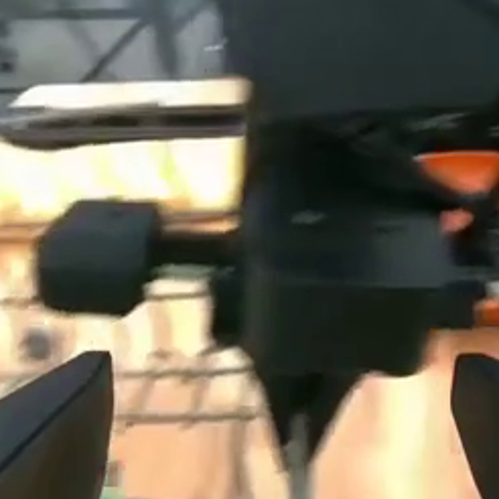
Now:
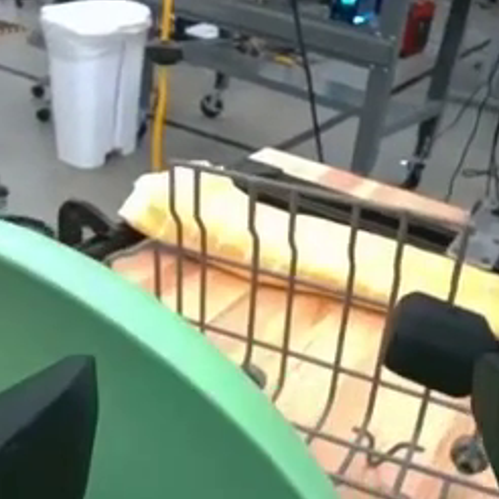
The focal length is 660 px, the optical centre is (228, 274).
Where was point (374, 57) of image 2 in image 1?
out of view
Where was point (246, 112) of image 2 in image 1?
[43, 53]
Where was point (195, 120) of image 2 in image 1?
out of view
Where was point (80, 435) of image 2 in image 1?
on the gripper
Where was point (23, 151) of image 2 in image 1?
out of view
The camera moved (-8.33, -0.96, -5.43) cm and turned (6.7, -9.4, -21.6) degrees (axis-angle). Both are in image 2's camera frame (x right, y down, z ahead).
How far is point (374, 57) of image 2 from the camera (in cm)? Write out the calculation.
Same point in image 1: out of view, so can't triangulate
Depth by eye ≈ 233.3 cm
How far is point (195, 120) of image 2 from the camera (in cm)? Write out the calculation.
Same point in image 1: out of view, so can't triangulate
Depth by eye ≈ 344.1 cm
